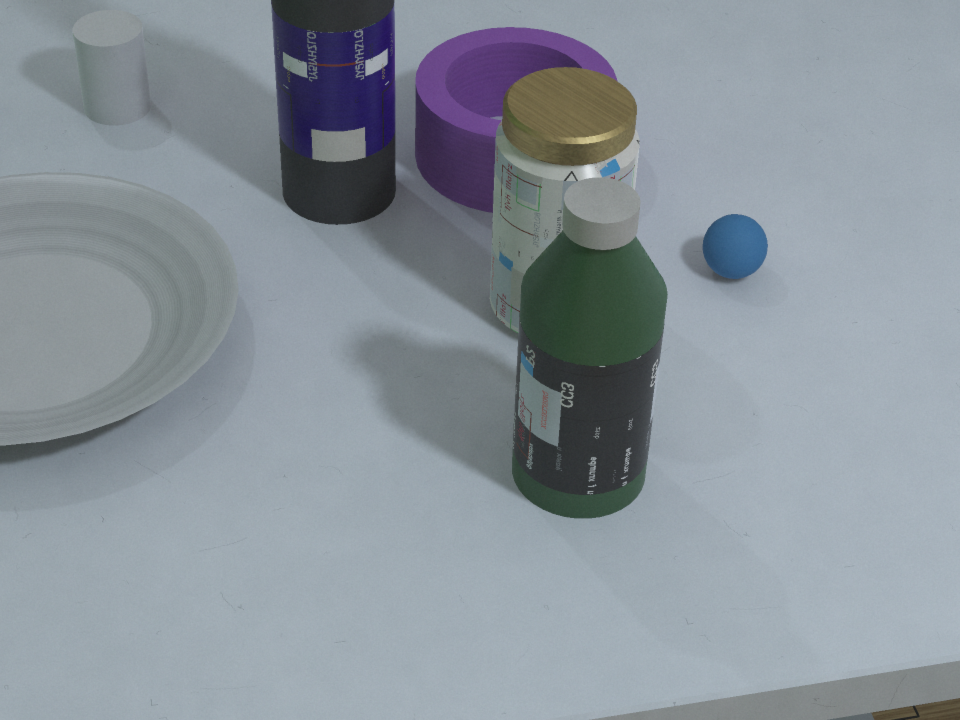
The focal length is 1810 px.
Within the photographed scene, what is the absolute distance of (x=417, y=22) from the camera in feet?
3.56

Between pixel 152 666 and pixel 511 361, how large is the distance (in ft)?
0.78

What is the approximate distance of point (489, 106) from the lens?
1.01 meters

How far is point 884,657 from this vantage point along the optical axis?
2.403 ft

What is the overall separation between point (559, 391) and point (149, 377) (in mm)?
204

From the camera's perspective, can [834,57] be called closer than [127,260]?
No

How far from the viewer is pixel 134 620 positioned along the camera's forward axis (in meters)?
0.74

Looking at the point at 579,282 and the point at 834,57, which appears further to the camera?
the point at 834,57

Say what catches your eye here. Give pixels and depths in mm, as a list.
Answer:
- ball (735, 246): 889 mm

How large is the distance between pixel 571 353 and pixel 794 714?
17.3cm

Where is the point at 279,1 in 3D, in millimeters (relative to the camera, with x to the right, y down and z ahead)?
(-96, -171, 862)

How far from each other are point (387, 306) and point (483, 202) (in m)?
0.09

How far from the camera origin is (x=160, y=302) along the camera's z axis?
0.88 meters

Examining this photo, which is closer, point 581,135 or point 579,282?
point 579,282

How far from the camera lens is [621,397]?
74.1 cm

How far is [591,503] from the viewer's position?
30.68 inches

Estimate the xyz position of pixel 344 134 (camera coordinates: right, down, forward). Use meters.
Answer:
(-0.067, -0.112, 0.899)

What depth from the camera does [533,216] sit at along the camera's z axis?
0.82 meters
